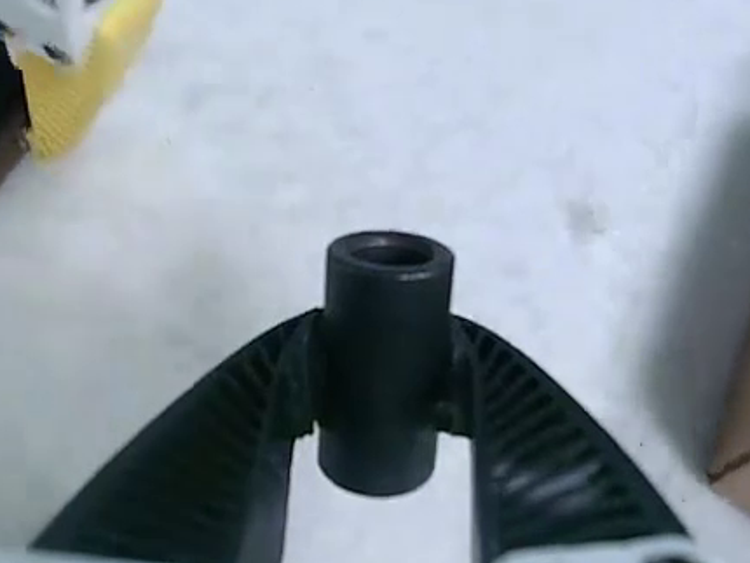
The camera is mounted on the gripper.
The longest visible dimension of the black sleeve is 4 centimeters.
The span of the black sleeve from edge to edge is 2 centimeters.
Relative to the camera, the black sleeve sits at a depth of 11 centimeters.
